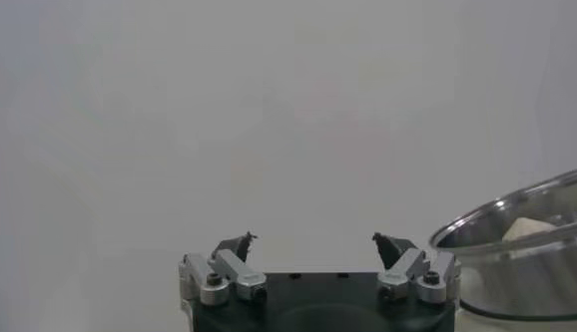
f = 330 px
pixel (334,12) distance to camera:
632 mm
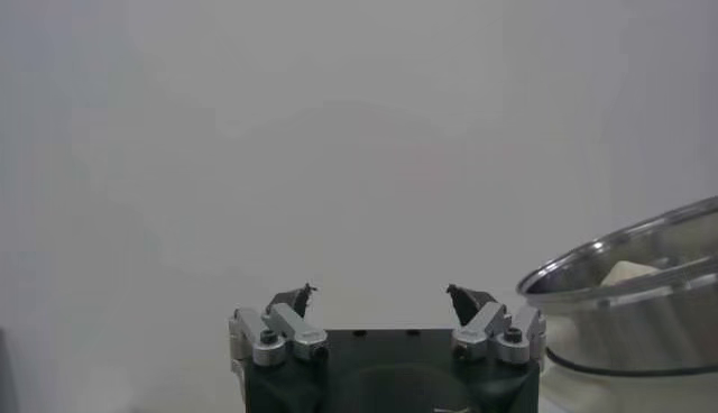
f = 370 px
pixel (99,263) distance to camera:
615 mm
